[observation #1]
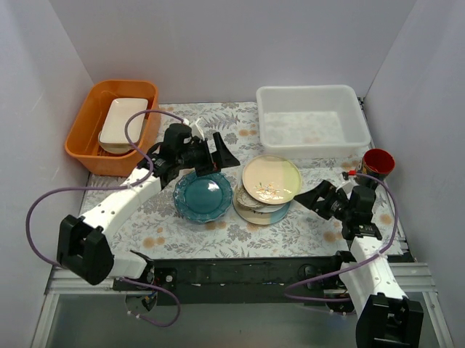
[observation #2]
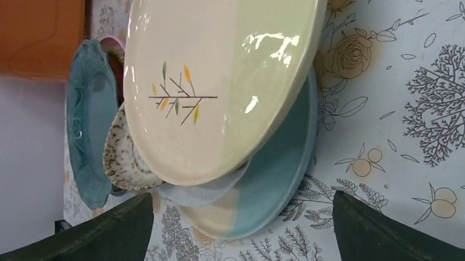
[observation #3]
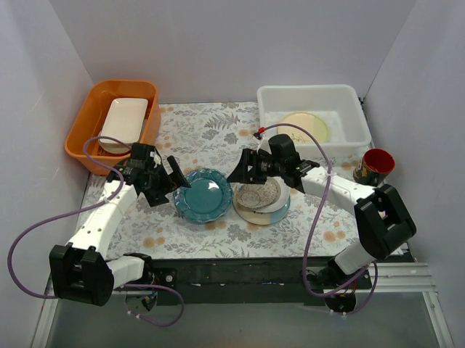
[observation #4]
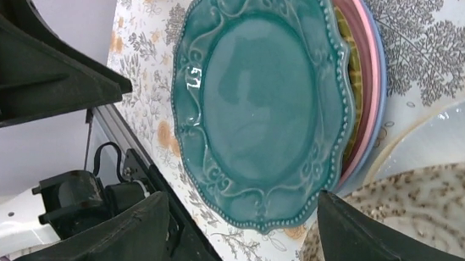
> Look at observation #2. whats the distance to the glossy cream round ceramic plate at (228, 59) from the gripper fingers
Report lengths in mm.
About 92 mm
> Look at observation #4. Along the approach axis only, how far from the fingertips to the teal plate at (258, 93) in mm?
About 123 mm
